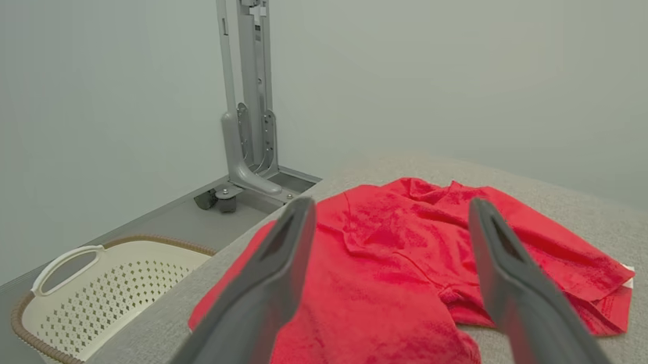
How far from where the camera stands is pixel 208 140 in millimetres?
975

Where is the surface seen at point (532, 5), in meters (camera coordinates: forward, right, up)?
(0.651, 0.377, 0.323)

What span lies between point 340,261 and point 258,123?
823 mm

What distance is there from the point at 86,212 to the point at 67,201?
1.74 inches

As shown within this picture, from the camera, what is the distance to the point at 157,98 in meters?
0.828

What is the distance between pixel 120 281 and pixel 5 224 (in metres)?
0.195

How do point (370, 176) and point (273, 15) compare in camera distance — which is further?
point (273, 15)

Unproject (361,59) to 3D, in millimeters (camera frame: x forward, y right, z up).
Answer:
(891, 88, 284)

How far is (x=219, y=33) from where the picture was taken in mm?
905

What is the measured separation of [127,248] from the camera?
712 mm

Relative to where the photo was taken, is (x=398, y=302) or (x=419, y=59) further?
(x=419, y=59)

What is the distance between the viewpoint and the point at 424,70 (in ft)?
2.670

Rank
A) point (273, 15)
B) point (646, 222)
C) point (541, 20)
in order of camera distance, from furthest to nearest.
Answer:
point (273, 15) > point (541, 20) > point (646, 222)

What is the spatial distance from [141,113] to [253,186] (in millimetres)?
322

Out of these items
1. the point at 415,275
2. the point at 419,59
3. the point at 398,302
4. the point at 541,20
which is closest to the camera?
the point at 398,302

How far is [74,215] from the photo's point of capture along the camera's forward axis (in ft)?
2.496

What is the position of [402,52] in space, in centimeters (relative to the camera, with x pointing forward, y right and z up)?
(82.8, 17.1, 28.3)

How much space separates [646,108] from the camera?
605 mm

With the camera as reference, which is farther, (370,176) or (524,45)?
(524,45)

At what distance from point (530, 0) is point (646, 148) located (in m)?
0.349

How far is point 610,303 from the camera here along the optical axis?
0.263 metres

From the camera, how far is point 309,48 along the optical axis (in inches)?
37.65

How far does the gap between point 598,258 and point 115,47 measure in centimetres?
80.1
